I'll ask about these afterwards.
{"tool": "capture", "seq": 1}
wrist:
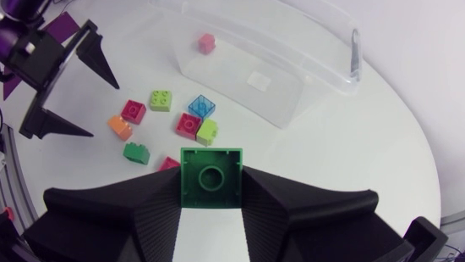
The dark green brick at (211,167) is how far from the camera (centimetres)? Approx. 9.5 centimetres.
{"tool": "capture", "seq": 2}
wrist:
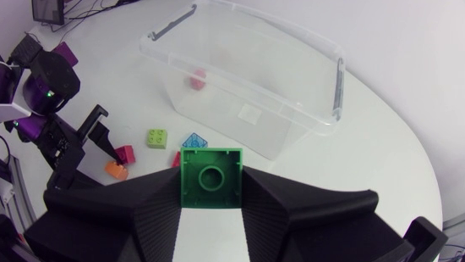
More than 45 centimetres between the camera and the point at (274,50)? No.
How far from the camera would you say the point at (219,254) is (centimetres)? Approx. 26.0 centimetres.
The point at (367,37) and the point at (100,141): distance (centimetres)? Approx. 67.9 centimetres.
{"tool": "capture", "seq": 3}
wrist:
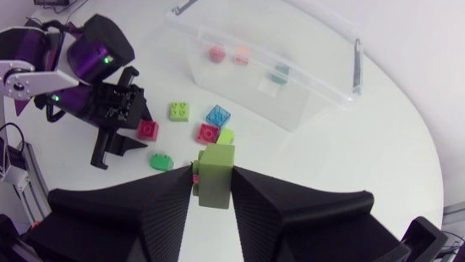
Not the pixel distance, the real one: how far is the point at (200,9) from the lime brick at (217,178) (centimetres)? Approx. 29.8 centimetres.
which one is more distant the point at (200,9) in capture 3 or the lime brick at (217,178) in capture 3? The point at (200,9) in capture 3.
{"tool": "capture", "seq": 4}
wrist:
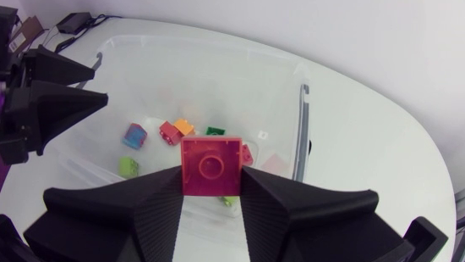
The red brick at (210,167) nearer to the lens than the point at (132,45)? Yes.
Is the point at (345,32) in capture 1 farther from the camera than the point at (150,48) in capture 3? No.
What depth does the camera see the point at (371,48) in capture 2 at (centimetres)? Approx. 41.9 centimetres.
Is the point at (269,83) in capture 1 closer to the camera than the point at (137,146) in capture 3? Yes.
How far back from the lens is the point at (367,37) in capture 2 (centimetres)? Approx. 40.7 centimetres.
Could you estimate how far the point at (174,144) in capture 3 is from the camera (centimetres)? Approx. 33.3 centimetres.
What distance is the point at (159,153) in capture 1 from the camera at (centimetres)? Approx. 28.4 centimetres.
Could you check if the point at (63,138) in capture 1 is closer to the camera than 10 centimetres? No.
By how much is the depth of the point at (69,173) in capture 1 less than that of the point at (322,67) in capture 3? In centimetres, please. 11.6 centimetres.
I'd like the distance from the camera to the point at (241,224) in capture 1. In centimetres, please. Approx. 25.9 centimetres.
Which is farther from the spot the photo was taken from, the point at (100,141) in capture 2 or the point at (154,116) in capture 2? The point at (154,116) in capture 2.
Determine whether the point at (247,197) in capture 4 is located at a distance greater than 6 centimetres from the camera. Yes.
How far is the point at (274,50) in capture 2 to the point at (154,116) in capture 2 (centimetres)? Approx. 27.0 centimetres.
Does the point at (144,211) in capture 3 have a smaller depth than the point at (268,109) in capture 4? Yes.
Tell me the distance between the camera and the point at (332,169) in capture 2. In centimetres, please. Approx. 35.3 centimetres.
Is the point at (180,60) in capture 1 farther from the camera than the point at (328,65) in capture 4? No.
